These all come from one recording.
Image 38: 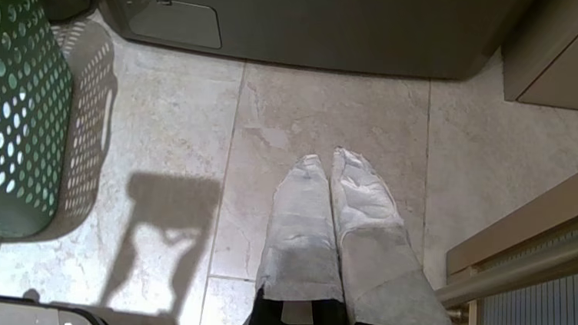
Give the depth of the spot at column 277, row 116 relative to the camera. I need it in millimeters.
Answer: 853 millimetres.
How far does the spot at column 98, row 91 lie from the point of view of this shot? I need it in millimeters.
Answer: 860 millimetres.
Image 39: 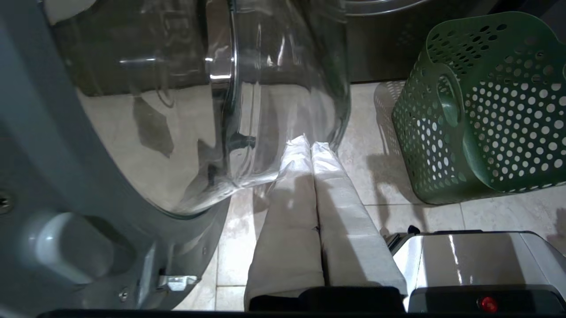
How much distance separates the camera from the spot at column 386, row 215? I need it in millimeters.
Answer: 781 millimetres.
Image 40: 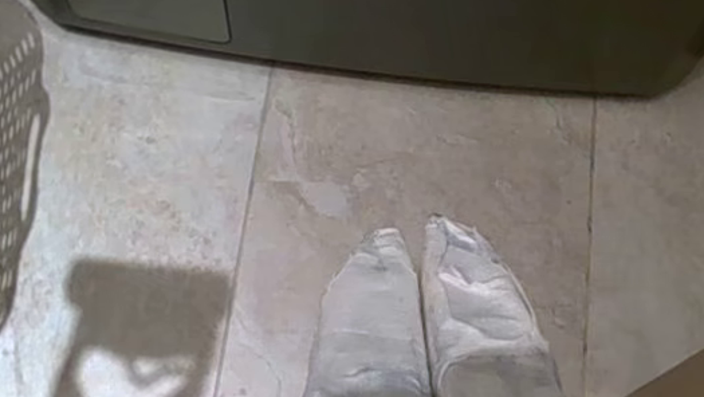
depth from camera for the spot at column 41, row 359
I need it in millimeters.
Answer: 766 millimetres.
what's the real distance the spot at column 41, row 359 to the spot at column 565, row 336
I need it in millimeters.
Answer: 479 millimetres.
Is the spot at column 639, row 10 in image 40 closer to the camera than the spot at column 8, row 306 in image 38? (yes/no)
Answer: No.
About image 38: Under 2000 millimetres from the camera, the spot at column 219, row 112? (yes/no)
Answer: Yes.
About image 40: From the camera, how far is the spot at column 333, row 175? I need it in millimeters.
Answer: 850 millimetres.
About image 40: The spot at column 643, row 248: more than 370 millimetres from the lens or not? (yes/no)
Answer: Yes.
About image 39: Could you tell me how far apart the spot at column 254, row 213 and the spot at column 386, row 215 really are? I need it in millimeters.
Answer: 358 millimetres.
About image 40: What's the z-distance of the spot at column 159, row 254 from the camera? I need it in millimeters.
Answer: 812 millimetres.
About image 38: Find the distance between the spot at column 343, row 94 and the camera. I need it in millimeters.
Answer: 871 millimetres.
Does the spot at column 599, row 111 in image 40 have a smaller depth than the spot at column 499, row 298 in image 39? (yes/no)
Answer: No.
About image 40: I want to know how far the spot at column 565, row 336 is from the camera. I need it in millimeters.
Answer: 792 millimetres.
